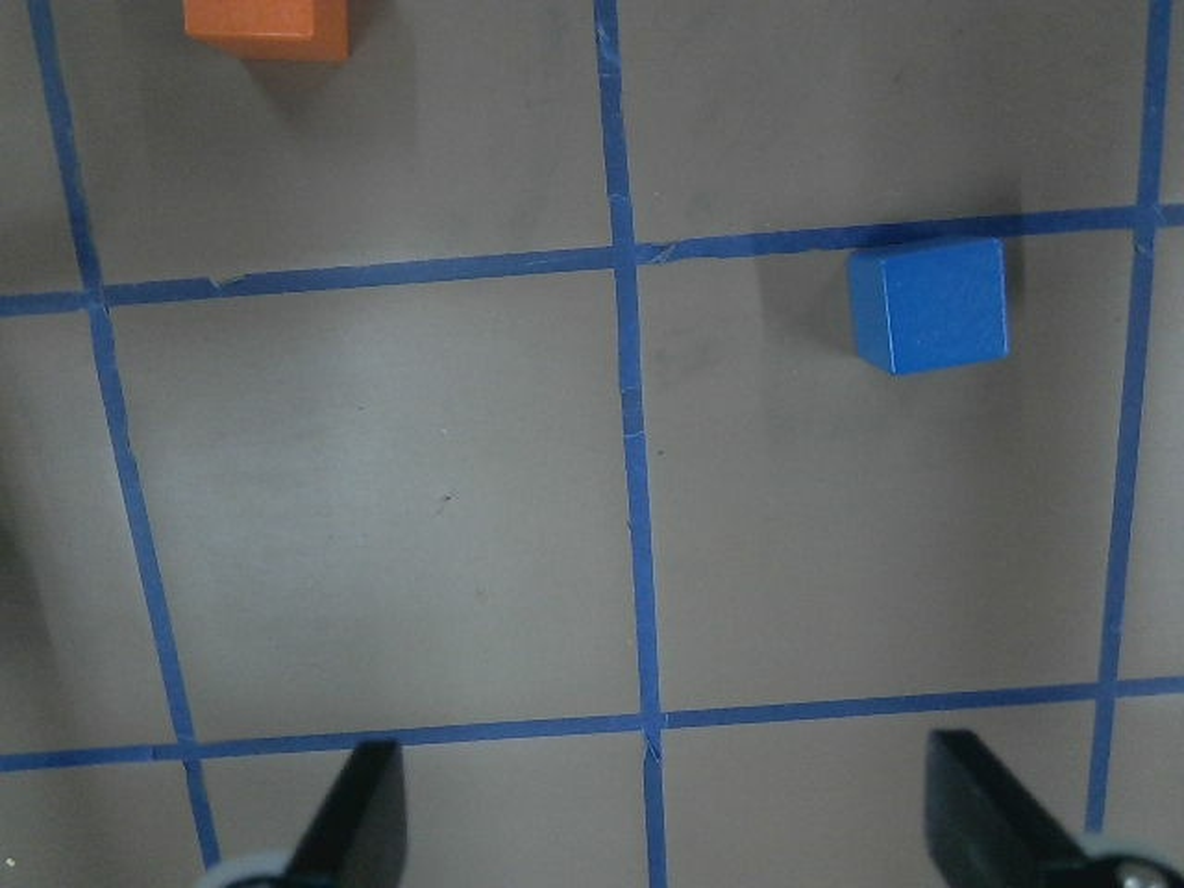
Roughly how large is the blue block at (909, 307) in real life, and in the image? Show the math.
Actual size ≈ 6.0 cm
Edges: (854, 314), (1003, 297)
Size in the image = √((1003 - 854)² + (314 - 297)²) = 150 px
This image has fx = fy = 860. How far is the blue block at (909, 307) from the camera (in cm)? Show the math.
Depth = focal length · actual size / size in the image = 860 · 6.0 / 150 = 34.4 cm
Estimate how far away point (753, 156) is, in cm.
37.9
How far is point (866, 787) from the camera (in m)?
0.457
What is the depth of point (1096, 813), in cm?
46.1
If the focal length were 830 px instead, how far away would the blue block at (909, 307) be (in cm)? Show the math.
Depth = focal length · actual size / size in the image = 830 · 6.0 / 150 = 33.2 cm
